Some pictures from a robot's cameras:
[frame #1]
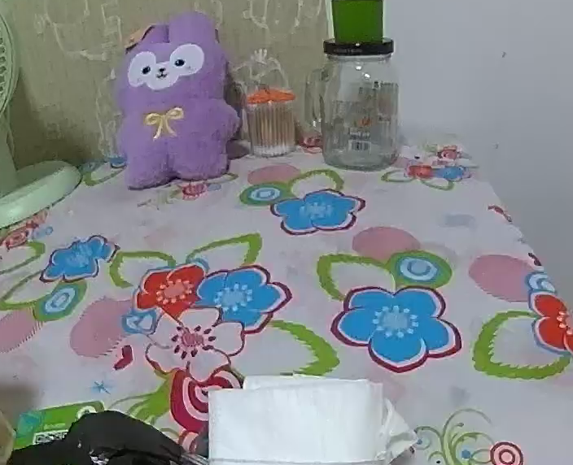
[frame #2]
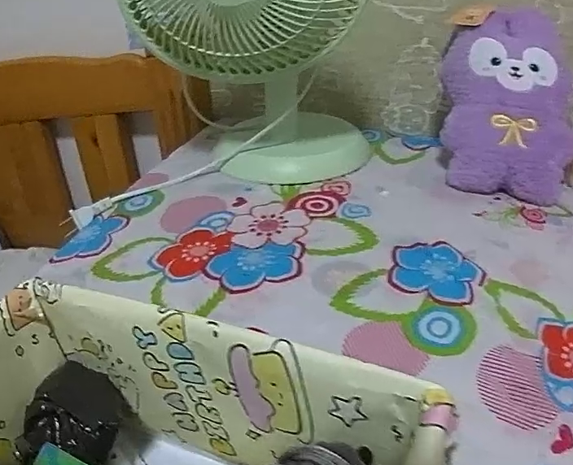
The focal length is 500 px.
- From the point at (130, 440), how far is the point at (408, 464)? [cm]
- The actual distance between the point at (130, 440) and the point at (408, 464) is close to 14.8cm.
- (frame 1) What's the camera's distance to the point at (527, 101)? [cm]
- The z-distance from the camera to the point at (527, 101) is 62.0cm.
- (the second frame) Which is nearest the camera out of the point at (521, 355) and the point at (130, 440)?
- Between the point at (521, 355) and the point at (130, 440), the lens is nearest to the point at (130, 440).
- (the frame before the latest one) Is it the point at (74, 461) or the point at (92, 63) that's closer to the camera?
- Between the point at (74, 461) and the point at (92, 63), the one more in the foreground is the point at (74, 461).
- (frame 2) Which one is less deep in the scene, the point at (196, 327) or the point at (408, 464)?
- Between the point at (196, 327) and the point at (408, 464), the one that comes first in depth is the point at (408, 464).
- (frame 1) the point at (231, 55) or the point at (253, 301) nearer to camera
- Of the point at (253, 301) and the point at (231, 55), the one nearer the lens is the point at (253, 301).
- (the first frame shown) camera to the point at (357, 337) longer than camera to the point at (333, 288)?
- No
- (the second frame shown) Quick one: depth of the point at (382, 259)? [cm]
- The distance between the lens and the point at (382, 259) is 37.8cm.
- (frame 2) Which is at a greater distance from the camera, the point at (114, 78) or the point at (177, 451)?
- Between the point at (114, 78) and the point at (177, 451), the greater distance from the camera belongs to the point at (114, 78).
